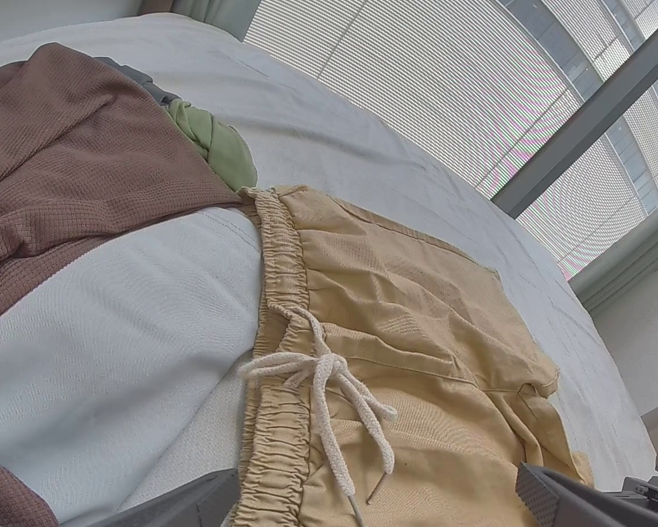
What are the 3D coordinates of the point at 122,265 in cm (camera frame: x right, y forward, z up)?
(-10.2, 13.5, 0.3)

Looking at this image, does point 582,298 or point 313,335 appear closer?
point 313,335

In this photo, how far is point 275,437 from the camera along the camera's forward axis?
0.138m

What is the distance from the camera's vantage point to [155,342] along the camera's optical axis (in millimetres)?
131

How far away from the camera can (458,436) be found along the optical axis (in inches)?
7.56

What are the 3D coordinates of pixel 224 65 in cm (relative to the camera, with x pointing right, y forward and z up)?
(-22.2, 56.7, 41.4)

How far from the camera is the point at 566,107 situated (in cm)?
102.8

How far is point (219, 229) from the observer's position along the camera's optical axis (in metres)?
0.199

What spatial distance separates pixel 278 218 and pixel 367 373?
0.442 ft

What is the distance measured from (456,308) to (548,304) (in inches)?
20.03

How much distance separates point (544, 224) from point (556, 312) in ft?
3.060

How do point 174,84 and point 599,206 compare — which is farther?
point 599,206

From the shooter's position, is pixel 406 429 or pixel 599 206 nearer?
pixel 406 429

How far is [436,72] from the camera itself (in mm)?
1025

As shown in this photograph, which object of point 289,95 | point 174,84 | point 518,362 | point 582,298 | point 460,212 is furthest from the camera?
point 582,298

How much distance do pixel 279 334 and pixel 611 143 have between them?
1737 millimetres

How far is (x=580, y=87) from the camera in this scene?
95.5 centimetres

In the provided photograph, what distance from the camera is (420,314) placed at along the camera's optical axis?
26.7cm

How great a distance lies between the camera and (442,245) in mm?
448

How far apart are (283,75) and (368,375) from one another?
83.1 cm

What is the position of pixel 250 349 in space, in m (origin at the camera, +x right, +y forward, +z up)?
(-0.050, 0.180, -0.052)

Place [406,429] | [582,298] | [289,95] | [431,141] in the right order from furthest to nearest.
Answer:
[582,298] > [431,141] > [289,95] > [406,429]

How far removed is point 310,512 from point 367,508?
0.038 metres
